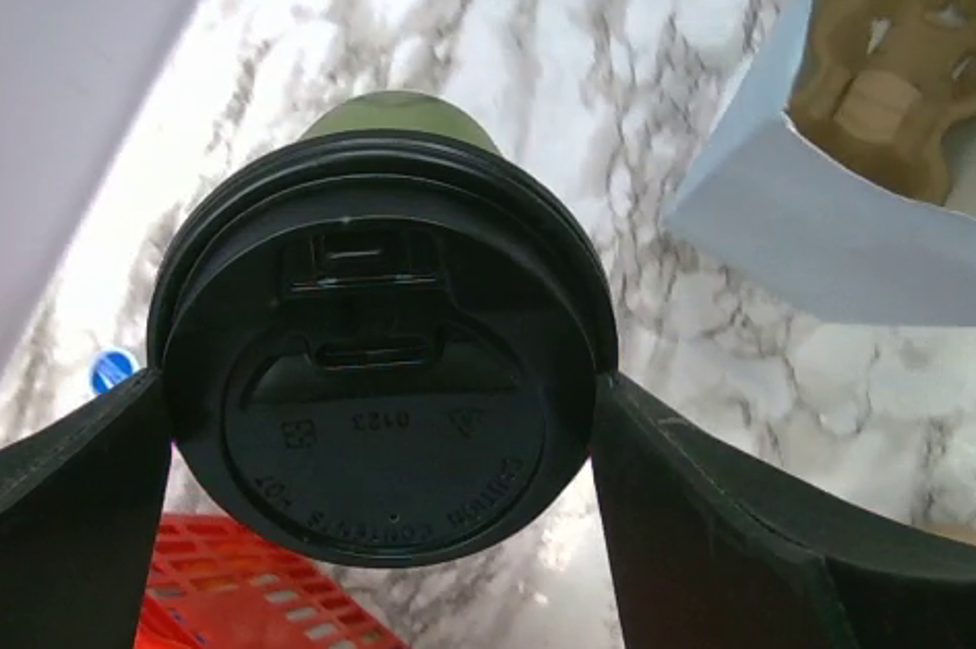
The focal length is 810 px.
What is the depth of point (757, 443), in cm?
47.1
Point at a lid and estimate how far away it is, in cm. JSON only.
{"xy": [381, 317], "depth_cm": 13.5}
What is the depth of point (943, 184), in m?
0.425
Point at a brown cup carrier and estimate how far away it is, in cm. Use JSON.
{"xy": [933, 23], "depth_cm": 44.9}
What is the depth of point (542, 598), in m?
0.496
